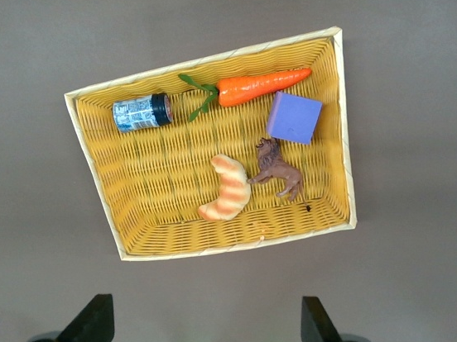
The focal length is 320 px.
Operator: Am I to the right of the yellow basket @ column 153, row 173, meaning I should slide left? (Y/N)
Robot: Y
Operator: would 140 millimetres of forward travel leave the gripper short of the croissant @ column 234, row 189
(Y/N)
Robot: Y
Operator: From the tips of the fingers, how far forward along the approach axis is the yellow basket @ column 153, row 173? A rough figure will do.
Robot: 39 centimetres
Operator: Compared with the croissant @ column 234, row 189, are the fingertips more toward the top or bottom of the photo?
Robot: bottom
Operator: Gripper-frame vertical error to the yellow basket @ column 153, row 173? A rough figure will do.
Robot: up by 4 centimetres
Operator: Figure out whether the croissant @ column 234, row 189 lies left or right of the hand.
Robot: right
